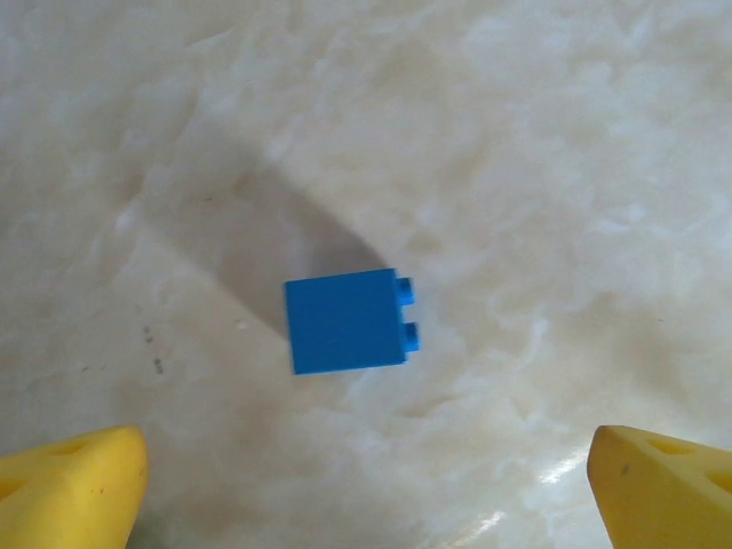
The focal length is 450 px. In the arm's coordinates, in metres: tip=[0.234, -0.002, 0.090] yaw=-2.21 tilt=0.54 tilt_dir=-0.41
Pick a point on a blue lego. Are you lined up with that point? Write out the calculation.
Blue lego: pixel (343, 321)
Spot straight below the gripper: (396, 385)
Gap right in the picture ≈ -0.015 m
Gap up in the picture ≈ 0.026 m
Picture right, in the arm's axes = (cos(yaw), sin(yaw)) = (cos(-2.21), sin(-2.21)) = (-0.597, -0.803)
Picture up, in the arm's axes = (-sin(yaw), cos(yaw)) = (0.803, -0.597)
Move = gap right × picture right + gap up × picture up = -0.015 × (-0.597, -0.803) + 0.026 × (0.803, -0.597) = (0.030, -0.003) m
Target = tip + move = (0.234, -0.002) + (0.030, -0.003) = (0.264, -0.005) m
Distance to move = √(0.030² + (-0.003)²) = 0.030 m
Lined up (within 0.02 m)? 0.030 ≥ 0.02, so no
